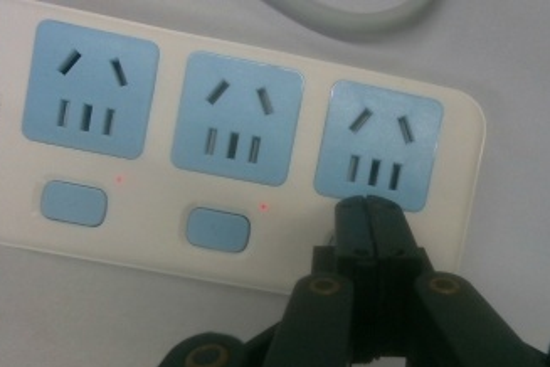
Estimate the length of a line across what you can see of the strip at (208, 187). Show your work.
Physical span ≈ 6.8 cm
Opposite edges: (193, 276), (234, 42)
Span in pixels = √((234 - 193)² + (276 - 42)²) = 238 px
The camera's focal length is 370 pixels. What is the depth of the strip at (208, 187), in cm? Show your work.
Distance = focal length × physical span / span in pixels = 370 × 6.8 / 238 = 10.6 cm
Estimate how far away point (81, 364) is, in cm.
13.4
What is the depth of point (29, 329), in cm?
13.2
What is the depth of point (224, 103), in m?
0.104
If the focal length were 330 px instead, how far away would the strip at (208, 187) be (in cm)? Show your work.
Distance = focal length × physical span / span in pixels = 330 × 6.8 / 238 = 9.4 cm
